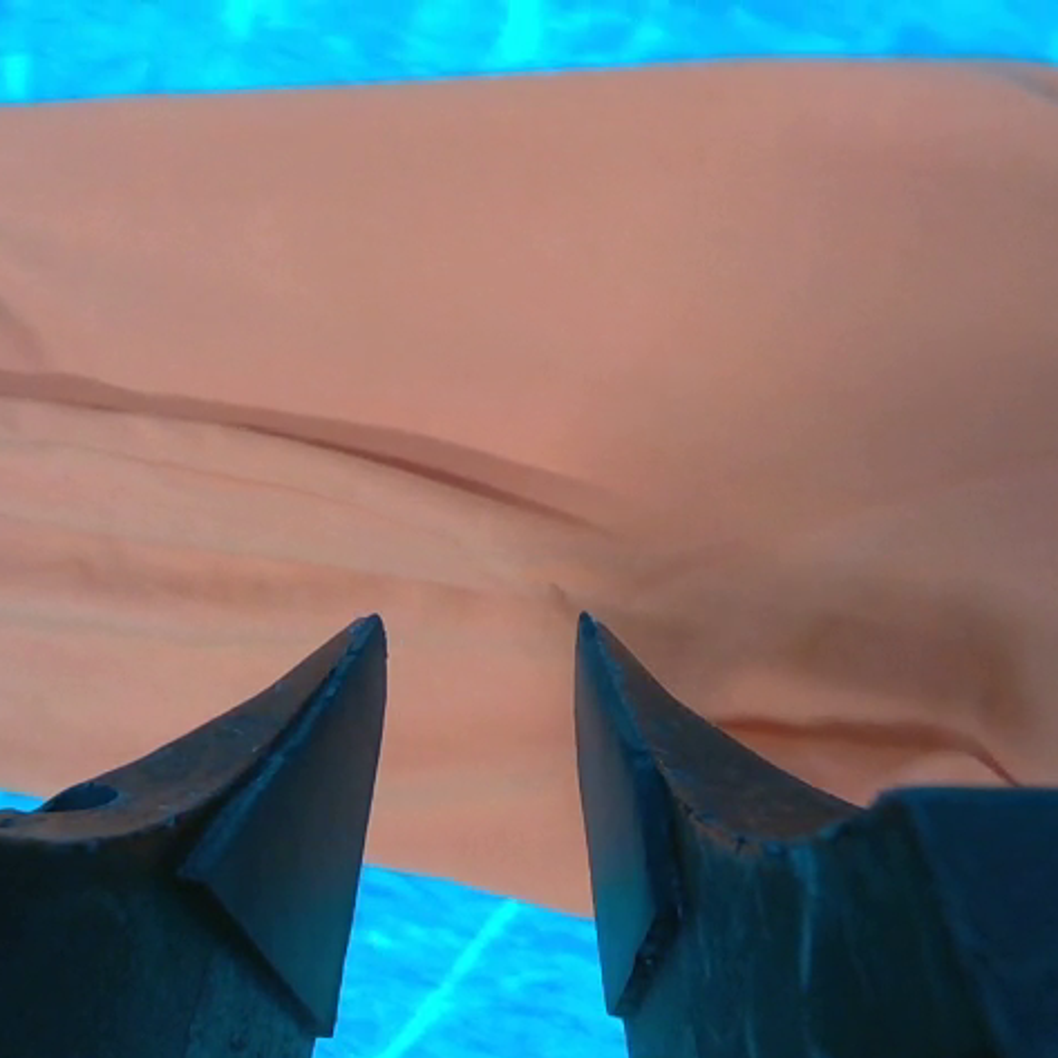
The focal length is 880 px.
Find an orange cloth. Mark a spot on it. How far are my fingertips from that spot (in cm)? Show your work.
Where the fingertips would meet: at (476, 641), depth: about 14.9 cm
Orange cloth: at (795, 370), depth: about 19.5 cm
Forward = object depth - fingertip depth = 19.5 - 14.9 = 4.6 cm
Right of the fingertips: about 6.9 cm
Down from the fingertips: about -5.4 cm
Straight-line distance = sqrt(forward^2 + right^2 + down^2) = sqrt(4.6^2 + 6.9^2 + (-5.4)^2) = 9.9 cm
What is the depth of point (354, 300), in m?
0.214
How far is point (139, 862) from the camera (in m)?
0.054
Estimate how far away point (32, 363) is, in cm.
23.9
